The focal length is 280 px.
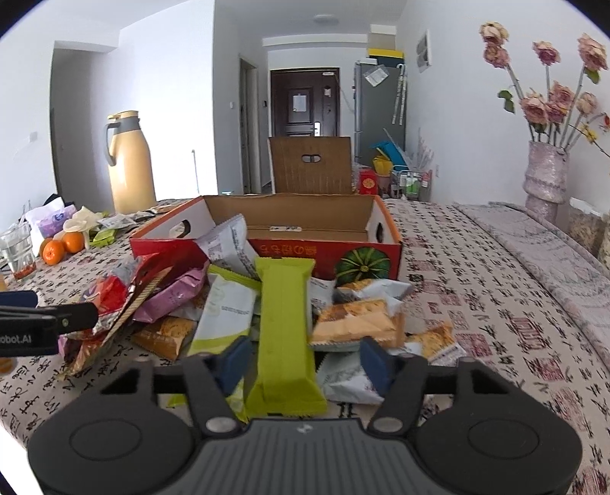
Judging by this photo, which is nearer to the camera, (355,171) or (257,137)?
(355,171)

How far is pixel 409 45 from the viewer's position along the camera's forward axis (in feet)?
6.56

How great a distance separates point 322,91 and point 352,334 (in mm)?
4902

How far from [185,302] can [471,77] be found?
1.63 metres

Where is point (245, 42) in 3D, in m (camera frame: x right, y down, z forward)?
(-0.818, -3.157, 2.810)

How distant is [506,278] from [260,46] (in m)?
4.83

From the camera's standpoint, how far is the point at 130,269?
25.2 centimetres

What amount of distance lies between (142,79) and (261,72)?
6.812ft

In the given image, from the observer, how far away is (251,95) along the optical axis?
3486 millimetres

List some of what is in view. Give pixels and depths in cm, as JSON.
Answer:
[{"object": "orange cracker pack", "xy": [358, 324], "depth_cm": 19.3}, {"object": "white-and-green packet", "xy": [225, 316], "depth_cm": 22.5}, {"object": "open red cardboard box", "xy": [327, 255], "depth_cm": 28.4}, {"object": "patterned tablecloth", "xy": [476, 274], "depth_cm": 35.8}, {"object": "long lime-green packet", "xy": [284, 327], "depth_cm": 20.6}]

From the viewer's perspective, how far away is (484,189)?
3.588ft

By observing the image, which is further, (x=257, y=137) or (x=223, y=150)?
(x=257, y=137)

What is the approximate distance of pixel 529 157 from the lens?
0.53 meters

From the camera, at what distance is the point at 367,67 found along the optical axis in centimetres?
239.2

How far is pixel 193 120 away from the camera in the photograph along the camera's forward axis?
2439 millimetres

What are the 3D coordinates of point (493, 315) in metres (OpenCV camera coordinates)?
(0.214, 0.046, 0.271)

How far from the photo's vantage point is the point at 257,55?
3.36 m

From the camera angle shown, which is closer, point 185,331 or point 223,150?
point 185,331
